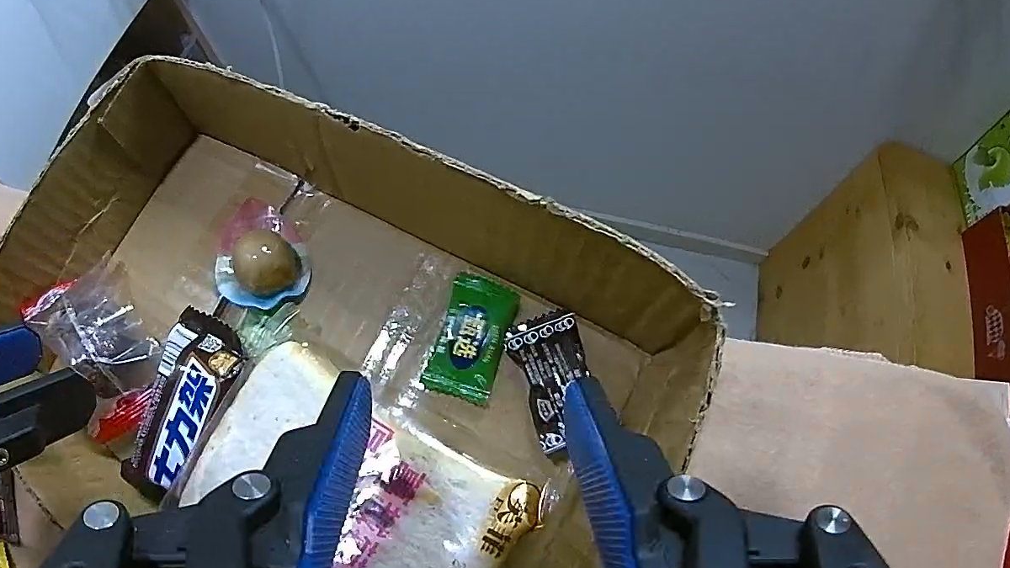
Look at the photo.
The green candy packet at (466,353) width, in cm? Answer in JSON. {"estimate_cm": 2.3}
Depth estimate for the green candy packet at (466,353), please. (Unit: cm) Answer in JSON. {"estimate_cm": 18.6}
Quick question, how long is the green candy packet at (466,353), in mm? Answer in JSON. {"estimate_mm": 45}
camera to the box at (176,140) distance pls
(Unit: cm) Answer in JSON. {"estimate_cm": 22.9}
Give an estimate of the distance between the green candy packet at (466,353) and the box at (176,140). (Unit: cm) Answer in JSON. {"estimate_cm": 17.9}
